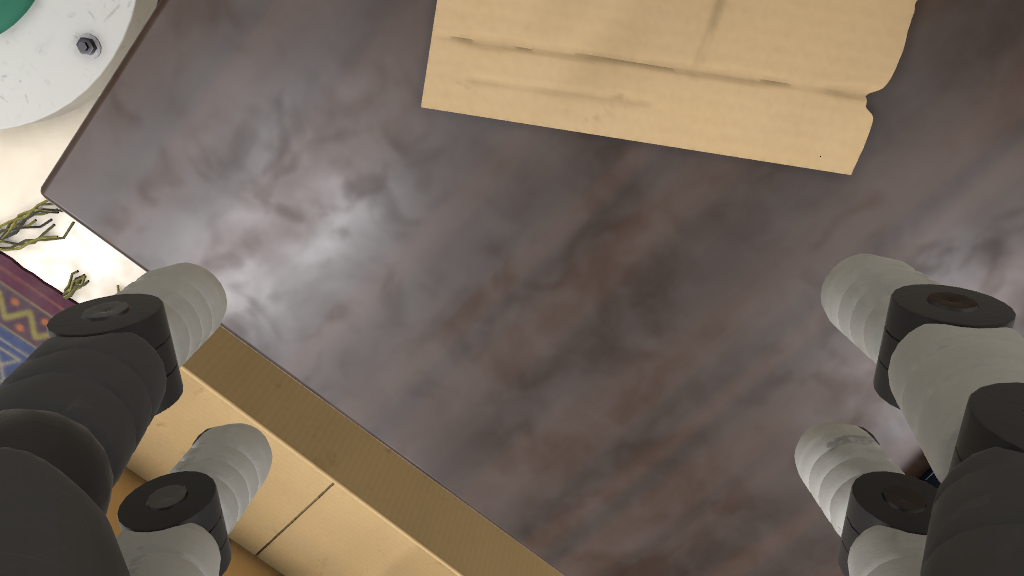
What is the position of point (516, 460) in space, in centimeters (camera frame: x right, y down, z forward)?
(0.3, 10.8, 42.0)

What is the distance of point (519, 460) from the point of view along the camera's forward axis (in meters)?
0.420

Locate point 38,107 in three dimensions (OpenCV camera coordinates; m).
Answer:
(-0.531, -0.203, 0.755)

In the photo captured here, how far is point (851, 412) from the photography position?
0.402m

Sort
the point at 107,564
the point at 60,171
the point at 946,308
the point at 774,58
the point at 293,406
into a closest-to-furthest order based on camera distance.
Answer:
the point at 107,564 < the point at 946,308 < the point at 774,58 < the point at 60,171 < the point at 293,406

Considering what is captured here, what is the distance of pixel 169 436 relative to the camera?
3.141 feet

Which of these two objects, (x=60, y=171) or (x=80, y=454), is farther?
(x=60, y=171)

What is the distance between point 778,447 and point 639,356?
0.356 feet

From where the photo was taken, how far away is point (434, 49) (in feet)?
1.073

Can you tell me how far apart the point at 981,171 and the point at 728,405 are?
18.1cm

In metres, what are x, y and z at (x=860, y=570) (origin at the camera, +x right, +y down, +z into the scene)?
(0.056, 0.046, 0.108)

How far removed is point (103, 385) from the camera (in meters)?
0.089

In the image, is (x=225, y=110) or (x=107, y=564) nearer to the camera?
(x=107, y=564)

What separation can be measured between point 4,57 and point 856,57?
0.842m

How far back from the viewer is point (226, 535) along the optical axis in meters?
0.127

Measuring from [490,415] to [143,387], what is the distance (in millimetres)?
322

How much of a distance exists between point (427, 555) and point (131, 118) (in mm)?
846

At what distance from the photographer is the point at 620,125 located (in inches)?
13.32

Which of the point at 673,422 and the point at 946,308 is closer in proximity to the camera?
the point at 946,308

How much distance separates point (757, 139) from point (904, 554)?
27.0 cm

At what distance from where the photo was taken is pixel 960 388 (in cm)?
8.2

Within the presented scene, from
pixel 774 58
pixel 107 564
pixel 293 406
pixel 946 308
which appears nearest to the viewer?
pixel 107 564

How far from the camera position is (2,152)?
821 mm
